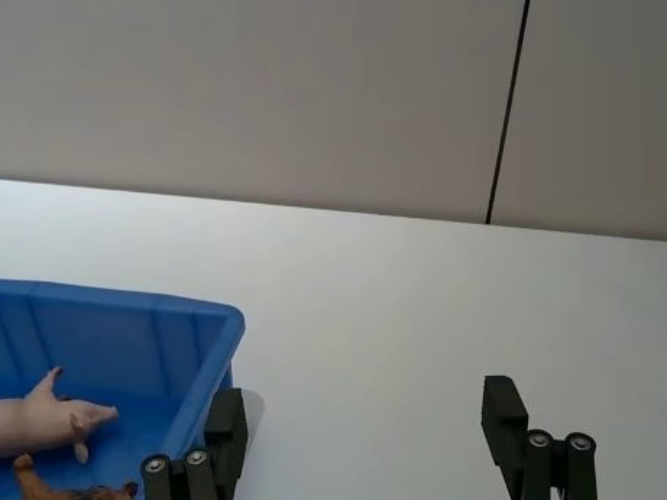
closer: the pig or pixel (x=505, y=191)	The pig
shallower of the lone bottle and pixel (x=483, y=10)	Not in view
